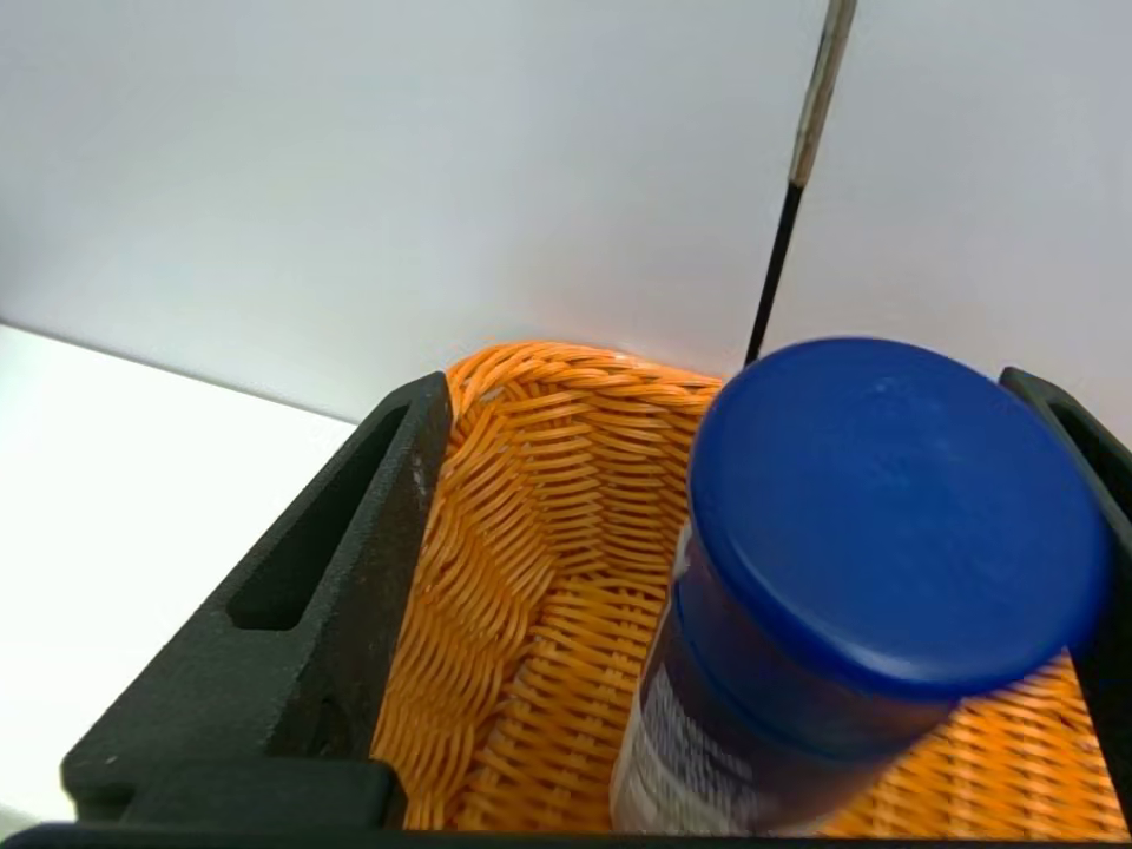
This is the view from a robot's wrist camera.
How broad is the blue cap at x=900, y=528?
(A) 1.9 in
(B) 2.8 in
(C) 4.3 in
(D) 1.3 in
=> A
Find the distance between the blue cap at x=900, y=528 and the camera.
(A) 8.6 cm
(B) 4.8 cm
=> A
